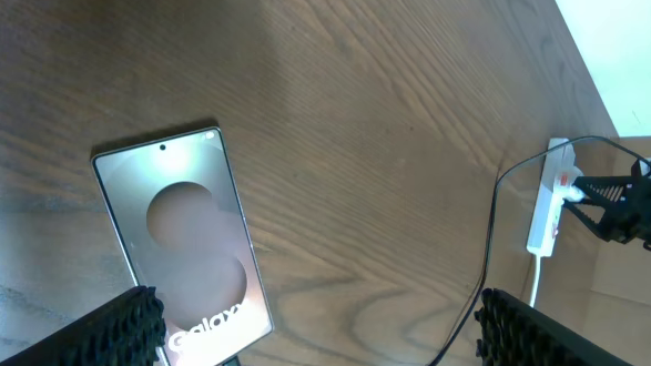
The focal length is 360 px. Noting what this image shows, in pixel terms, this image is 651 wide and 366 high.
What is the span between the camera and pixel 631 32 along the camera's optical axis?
0.634m

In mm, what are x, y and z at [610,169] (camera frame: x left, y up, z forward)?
(-744, 36, 925)

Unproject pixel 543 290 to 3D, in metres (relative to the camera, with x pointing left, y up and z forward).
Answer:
(-0.416, -0.204, 0.678)

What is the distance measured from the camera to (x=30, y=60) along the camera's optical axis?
0.600 feet

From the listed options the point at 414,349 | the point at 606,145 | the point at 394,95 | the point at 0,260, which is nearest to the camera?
the point at 0,260

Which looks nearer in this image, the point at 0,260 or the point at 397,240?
the point at 0,260

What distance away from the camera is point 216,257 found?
0.823 feet

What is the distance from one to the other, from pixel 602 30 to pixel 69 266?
0.853 metres

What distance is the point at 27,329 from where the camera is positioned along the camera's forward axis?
0.192m

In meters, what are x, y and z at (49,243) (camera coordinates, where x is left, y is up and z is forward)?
(0.149, -0.033, 0.194)

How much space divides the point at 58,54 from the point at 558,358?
0.244 m

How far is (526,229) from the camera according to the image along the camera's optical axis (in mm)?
601

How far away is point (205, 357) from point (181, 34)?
0.706 ft

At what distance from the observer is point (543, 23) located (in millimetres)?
584

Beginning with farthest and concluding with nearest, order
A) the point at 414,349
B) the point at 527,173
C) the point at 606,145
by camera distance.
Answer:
1. the point at 606,145
2. the point at 527,173
3. the point at 414,349

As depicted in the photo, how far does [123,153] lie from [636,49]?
871 millimetres

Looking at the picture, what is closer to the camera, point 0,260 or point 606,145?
point 0,260

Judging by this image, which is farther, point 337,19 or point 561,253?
point 561,253

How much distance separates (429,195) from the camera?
1.361 feet

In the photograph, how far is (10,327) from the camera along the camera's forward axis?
188 mm

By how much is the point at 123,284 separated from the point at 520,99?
22.37 inches

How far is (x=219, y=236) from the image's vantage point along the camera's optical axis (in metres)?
0.252

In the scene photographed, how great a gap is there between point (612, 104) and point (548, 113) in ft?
1.228
